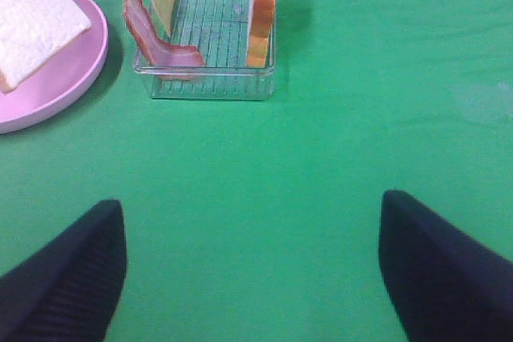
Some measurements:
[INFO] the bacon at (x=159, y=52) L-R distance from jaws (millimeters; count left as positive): 83
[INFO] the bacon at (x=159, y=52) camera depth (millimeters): 489
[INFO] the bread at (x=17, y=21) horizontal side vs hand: left
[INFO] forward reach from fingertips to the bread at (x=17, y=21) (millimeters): 321
